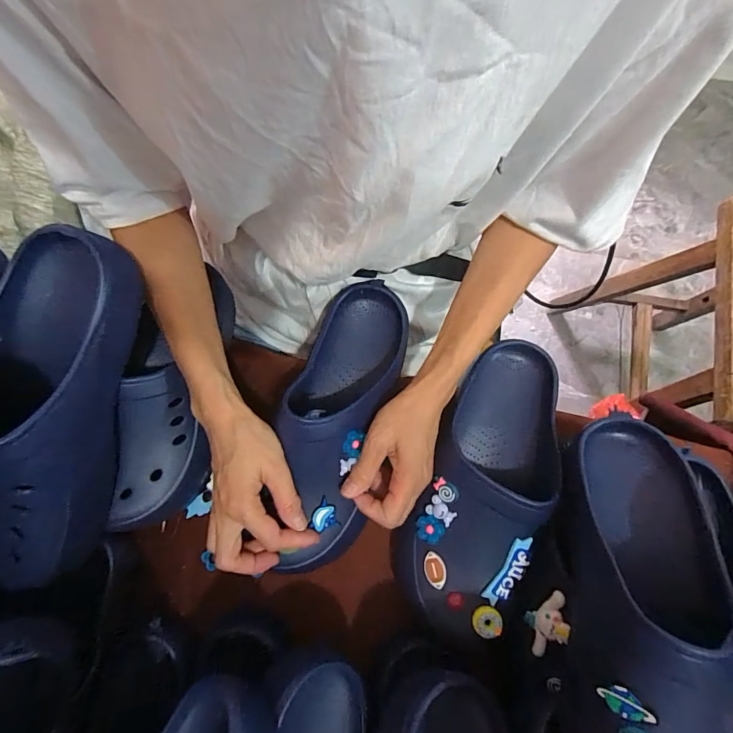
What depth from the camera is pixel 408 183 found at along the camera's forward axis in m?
0.24

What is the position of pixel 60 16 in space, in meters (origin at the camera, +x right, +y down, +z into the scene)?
(-0.153, -0.174, 0.209)

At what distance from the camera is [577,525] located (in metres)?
0.31

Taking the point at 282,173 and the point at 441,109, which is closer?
the point at 441,109

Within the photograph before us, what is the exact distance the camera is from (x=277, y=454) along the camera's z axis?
335mm

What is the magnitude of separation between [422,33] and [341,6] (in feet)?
0.11

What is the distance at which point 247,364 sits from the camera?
44.6 centimetres

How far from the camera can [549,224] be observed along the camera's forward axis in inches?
12.86

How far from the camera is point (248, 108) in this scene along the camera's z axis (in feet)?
0.67

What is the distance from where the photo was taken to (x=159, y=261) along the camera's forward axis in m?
0.35

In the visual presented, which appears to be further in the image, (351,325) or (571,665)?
(351,325)

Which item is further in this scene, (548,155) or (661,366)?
(661,366)

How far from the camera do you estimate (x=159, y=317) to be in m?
0.35

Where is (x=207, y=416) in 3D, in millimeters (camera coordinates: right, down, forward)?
(-132, 43, 334)

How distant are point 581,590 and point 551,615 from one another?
5.5 centimetres

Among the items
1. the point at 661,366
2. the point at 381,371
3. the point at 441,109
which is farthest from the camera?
the point at 661,366

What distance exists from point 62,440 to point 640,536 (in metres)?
0.45

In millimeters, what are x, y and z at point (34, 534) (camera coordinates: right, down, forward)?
(-256, 131, 305)

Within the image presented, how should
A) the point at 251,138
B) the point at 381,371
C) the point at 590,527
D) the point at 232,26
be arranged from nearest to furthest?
the point at 232,26 → the point at 251,138 → the point at 590,527 → the point at 381,371

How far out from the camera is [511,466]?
1.297 feet

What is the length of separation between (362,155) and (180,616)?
0.43 meters

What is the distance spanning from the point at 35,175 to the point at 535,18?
0.87m

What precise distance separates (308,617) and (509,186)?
427mm
